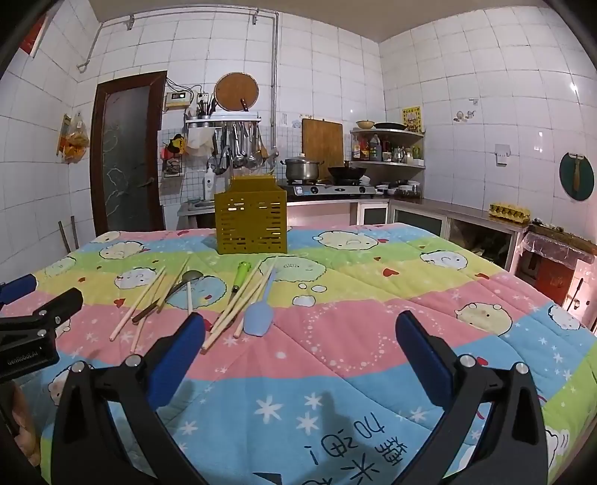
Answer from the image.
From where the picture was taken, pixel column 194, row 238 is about 0.56 meters away.
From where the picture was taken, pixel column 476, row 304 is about 0.24 meters away.
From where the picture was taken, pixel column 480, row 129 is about 1.27 meters away.
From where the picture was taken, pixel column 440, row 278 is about 0.31 meters away.
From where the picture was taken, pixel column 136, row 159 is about 1.36 meters away.
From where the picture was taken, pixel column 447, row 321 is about 0.22 meters away.
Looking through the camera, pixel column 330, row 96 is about 1.88 meters away.
